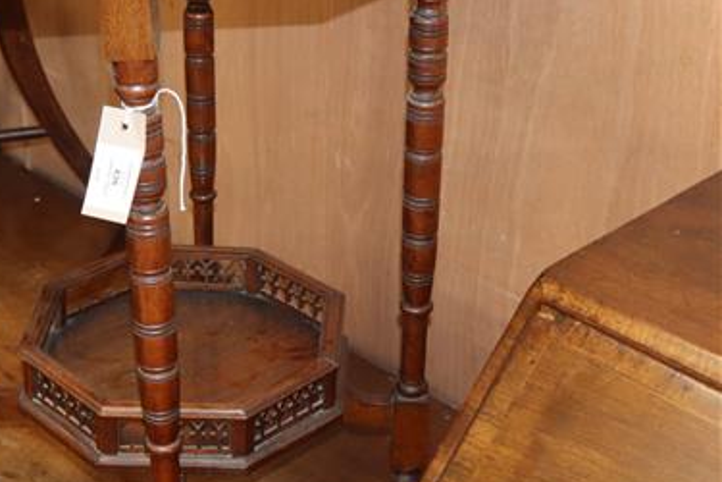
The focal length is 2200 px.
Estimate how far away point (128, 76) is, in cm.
180.6
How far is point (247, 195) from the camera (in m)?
2.73
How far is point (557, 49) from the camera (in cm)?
222.3
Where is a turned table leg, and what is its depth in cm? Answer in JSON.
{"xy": [153, 319], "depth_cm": 188.1}
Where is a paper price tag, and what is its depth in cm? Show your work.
Pixel: (116, 164)
Opposite edges: (104, 220), (126, 110)
Apparent size = sqrt((126 - 104)^2 + (220 - 110)^2) = 112 px
Actual size ≈ 9.3 cm
Depth = focal length * actual size / apparent size = 2200 * 9.3 / 112 = 182.7 cm
